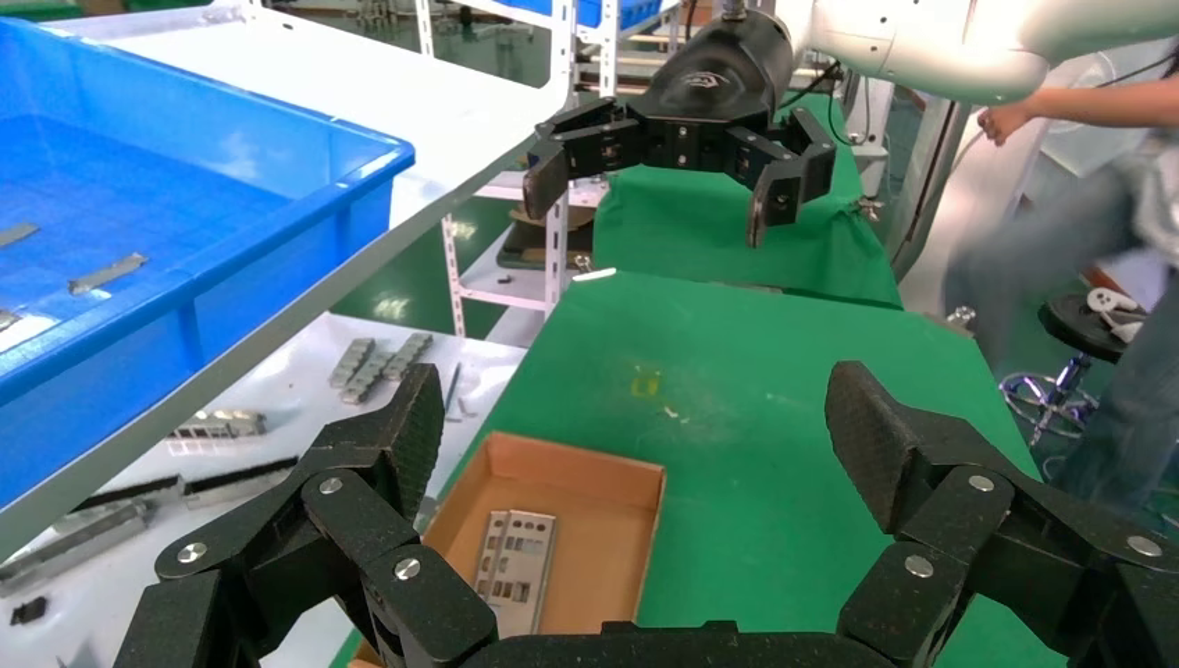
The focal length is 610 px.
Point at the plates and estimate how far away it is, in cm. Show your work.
Location: (512, 565)
Endpoints: (478, 567), (545, 579)
Apparent span = sqrt((545 - 478)**2 + (579 - 567)**2) = 68 px
Physical span ~ 6.1 cm
Distance = focal length * physical span / apparent span = 610 * 6.1 / 68 = 54.7 cm
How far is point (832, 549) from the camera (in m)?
0.558
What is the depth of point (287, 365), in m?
0.954
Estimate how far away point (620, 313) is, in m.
0.888
